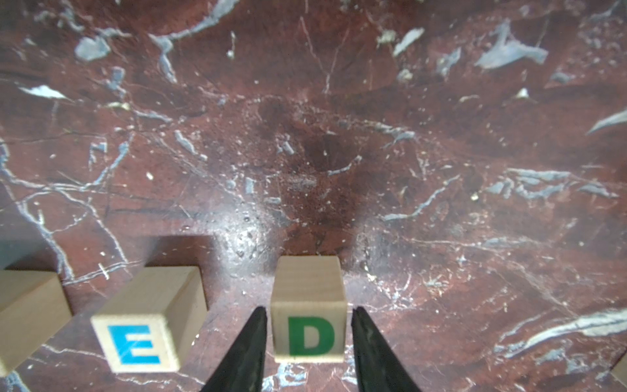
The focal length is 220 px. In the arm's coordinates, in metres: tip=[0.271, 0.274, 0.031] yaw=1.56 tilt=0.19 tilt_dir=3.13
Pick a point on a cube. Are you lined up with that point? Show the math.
Cube: pixel (308, 302)
Going straight down, the gripper lands at: (310, 318)
Gap right in the image ≈ 0.000 m
Gap up in the image ≈ 0.014 m
Image right, in the arm's axes = (cos(yaw), sin(yaw)) = (cos(1.56), sin(1.56)) = (0.011, 1.000)
Image up, in the arm's axes = (-sin(yaw), cos(yaw)) = (-1.000, 0.011)
Move = gap right × image right + gap up × image up = 0.000 × (0.011, 1.000) + 0.014 × (-1.000, 0.011) = (-0.014, 0.000) m
Target = tip + move = (0.271, 0.274) + (-0.014, 0.000) = (0.257, 0.274) m
Length of the move = √((-0.014)² + 0.000²) = 0.014 m
Lined up (within 0.02 m)? 0.014 < 0.02, so yes
